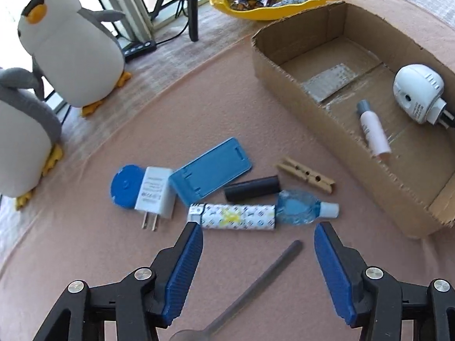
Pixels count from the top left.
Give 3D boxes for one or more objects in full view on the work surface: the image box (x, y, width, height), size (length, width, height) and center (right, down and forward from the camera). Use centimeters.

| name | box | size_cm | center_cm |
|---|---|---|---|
| blue plastic case | [169, 137, 83, 69] | [7.7, 3.2, 2.0] | [-1.6, 0.3, 23.7] |

